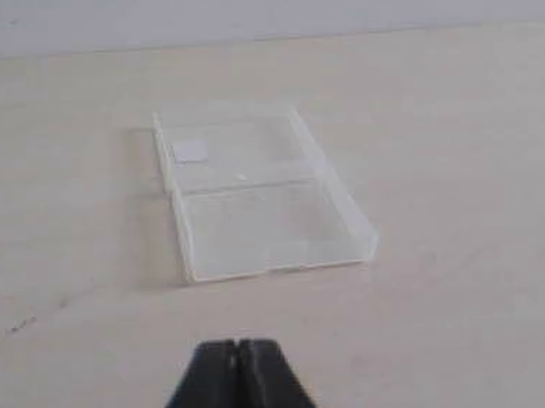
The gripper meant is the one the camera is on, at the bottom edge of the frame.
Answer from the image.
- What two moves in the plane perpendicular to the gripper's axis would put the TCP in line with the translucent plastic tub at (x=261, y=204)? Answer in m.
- Right: 0.020 m, down: 0.089 m.
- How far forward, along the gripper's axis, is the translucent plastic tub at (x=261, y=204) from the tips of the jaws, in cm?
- About 32.9 cm.
